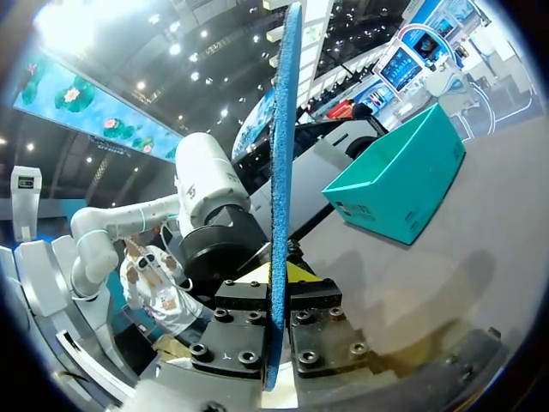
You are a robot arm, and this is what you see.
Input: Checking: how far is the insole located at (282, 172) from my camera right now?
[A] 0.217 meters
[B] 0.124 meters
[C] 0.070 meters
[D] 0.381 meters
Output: C
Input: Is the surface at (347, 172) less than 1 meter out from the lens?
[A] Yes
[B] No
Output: A
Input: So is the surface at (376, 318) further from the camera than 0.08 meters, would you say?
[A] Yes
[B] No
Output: A
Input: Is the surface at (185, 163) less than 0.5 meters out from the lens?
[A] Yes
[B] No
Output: A
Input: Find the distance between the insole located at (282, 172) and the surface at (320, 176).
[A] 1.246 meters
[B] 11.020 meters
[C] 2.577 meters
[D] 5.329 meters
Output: C
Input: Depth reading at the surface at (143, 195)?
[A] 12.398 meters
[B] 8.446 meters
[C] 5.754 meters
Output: C
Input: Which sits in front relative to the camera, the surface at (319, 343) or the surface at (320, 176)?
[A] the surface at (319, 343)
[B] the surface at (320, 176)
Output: A
